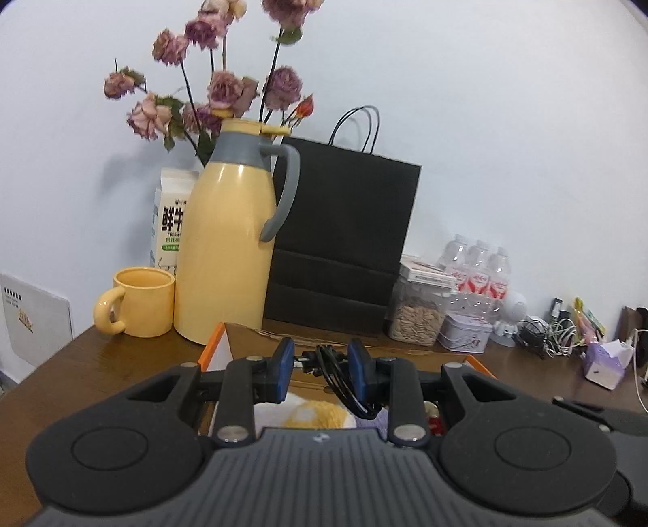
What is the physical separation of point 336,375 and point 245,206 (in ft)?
0.943

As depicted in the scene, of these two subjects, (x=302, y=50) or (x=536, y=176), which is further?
(x=536, y=176)

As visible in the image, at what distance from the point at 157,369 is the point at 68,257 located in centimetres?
59.4

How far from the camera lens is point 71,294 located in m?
0.628

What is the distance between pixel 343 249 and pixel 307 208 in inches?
3.70

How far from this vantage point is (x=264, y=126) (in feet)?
1.173

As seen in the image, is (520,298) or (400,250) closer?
(400,250)

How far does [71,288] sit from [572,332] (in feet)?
4.533

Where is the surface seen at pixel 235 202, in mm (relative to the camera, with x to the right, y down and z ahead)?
(-107, -86, 360)

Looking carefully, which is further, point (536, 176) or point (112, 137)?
point (536, 176)

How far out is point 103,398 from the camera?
0.753 ft

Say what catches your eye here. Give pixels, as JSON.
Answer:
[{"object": "coiled black cable", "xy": [336, 381]}]

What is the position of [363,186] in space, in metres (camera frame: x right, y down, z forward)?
(0.071, -0.144, 0.501)

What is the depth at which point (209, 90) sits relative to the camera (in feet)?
1.180

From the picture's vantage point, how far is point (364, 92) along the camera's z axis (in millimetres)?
556

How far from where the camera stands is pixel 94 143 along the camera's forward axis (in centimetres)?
54.5

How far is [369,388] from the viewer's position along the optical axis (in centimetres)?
9.9

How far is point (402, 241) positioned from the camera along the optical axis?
1.682ft
